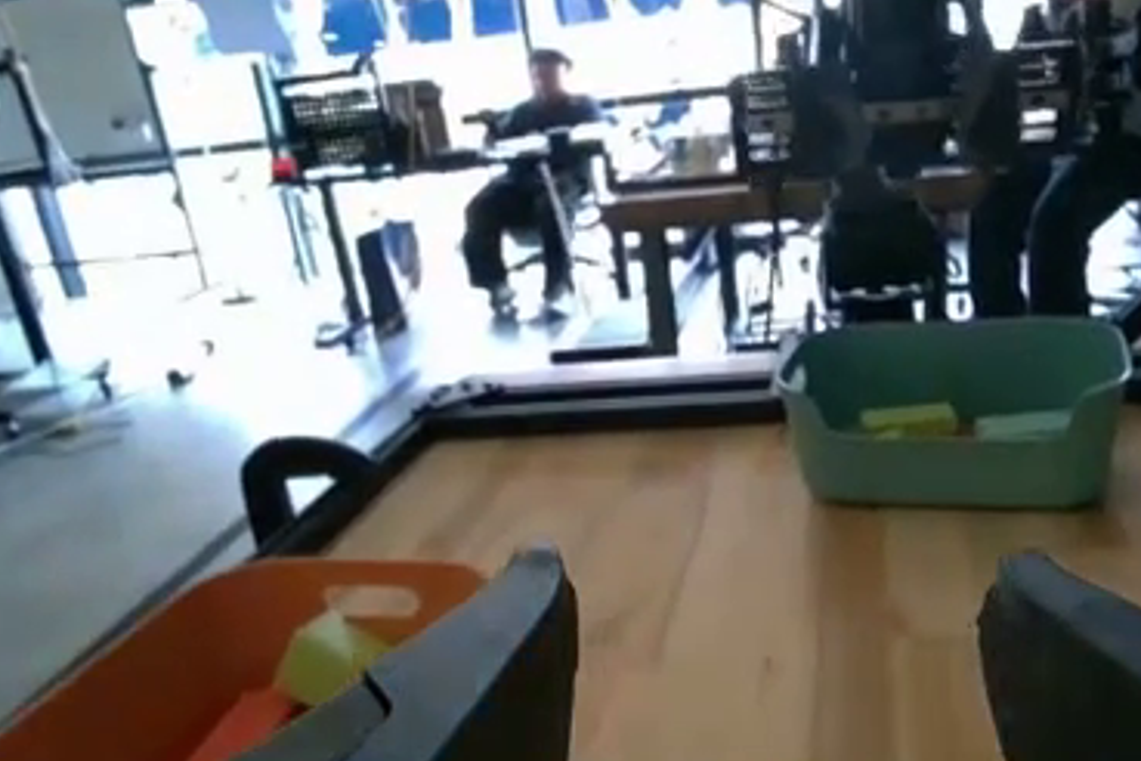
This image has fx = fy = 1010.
Looking at this photo, what's the depth of the green tray @ x=1034, y=369? Roughly is fine. Write numbers in words.
=> Sixty-eight centimetres
The green tray @ x=1034, y=369 width? Roughly is fine. Write numbers in words.
=> Nineteen centimetres
